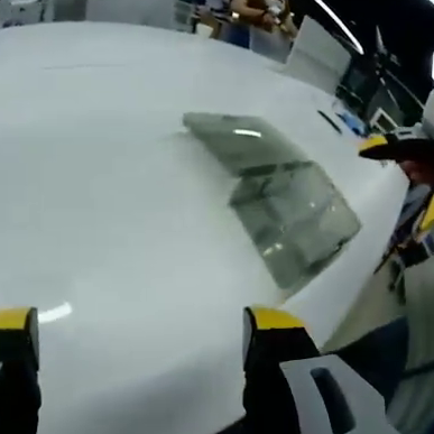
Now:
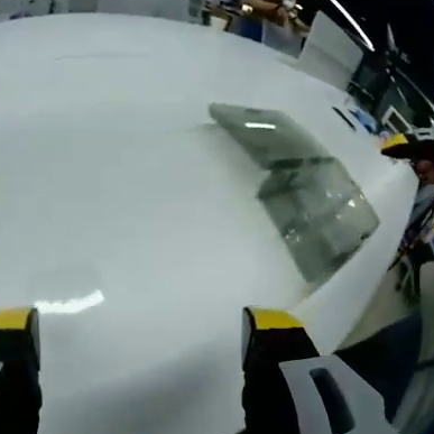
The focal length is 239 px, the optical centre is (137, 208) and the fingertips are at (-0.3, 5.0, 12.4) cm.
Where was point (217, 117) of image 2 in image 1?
[190, 125]
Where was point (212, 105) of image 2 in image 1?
[187, 115]
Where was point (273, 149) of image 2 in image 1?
[246, 156]
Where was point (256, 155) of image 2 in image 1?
[228, 162]
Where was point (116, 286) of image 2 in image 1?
[103, 294]
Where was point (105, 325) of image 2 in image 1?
[96, 332]
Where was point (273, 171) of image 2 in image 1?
[243, 178]
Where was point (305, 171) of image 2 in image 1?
[278, 176]
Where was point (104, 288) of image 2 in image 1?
[92, 296]
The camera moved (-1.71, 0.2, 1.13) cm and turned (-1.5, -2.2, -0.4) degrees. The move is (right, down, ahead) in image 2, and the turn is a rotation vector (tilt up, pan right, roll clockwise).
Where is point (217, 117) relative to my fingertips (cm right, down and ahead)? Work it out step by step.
Match in image 1: (190, 125)
Lens distortion: too large to triangulate
Estimated depth ~ 26.6 cm
Right of the camera ~ 9.8 cm
Down from the camera ~ -11.2 cm
From the fingertips = (right, down, depth) - fingertips = (9.8, -11.2, 26.6) - (-0.3, 5.0, 12.4) = (10.1, -16.2, 14.2) cm
Would closing now pinch that exact spot? no
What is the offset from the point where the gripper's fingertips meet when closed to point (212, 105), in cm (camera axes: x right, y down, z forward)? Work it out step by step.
Match in image 1: (187, 115)
Lens distortion: too large to triangulate
Estimated depth ~ 27.4 cm
Right of the camera ~ 9.6 cm
Down from the camera ~ -13.1 cm
From the fingertips = (right, down, depth) - fingertips = (9.6, -13.1, 27.4) - (-0.3, 5.0, 12.4) = (9.9, -18.1, 15.0) cm
Would closing now pinch that exact spot? no
